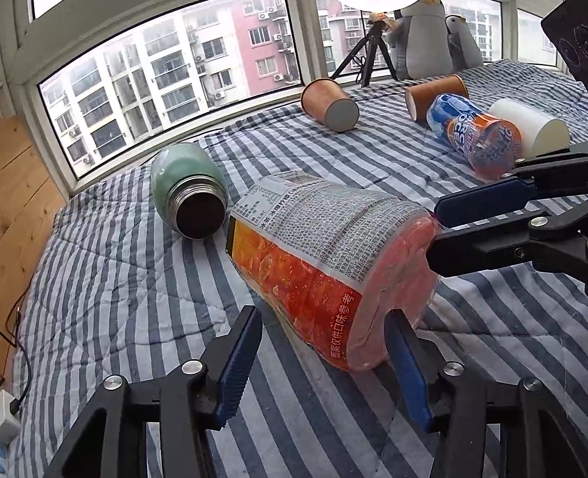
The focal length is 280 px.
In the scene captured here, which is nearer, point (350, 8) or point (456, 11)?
point (350, 8)

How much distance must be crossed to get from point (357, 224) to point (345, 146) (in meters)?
0.27

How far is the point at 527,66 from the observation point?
0.53 meters

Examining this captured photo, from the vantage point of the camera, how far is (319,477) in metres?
0.10

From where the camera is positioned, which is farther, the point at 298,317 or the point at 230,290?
the point at 230,290

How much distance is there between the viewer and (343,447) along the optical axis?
0.364 ft

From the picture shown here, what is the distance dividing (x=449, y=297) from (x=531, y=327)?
2.43 inches

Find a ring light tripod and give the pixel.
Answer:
(368, 57)

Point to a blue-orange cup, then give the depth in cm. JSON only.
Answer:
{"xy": [474, 133], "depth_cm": 21.9}

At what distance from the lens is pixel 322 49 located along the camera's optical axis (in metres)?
0.58

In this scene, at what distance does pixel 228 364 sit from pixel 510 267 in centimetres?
18.5

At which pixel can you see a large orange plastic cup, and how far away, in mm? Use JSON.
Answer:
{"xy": [322, 255], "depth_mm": 107}

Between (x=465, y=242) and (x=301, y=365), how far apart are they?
0.359 ft

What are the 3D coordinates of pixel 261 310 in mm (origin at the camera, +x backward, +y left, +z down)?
(-186, 22, 48)

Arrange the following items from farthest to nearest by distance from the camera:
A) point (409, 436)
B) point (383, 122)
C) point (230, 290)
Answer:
point (383, 122) > point (230, 290) > point (409, 436)

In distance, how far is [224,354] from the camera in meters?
0.09

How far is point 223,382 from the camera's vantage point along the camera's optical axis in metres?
0.07

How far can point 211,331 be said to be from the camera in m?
0.18

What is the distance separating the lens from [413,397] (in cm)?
7.4

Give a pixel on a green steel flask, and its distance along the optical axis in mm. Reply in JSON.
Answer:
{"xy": [188, 191], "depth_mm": 228}

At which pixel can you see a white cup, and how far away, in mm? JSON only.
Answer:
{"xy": [529, 126], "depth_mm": 201}

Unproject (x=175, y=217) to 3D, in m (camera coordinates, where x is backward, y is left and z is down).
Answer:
(-0.227, 0.101, -0.018)
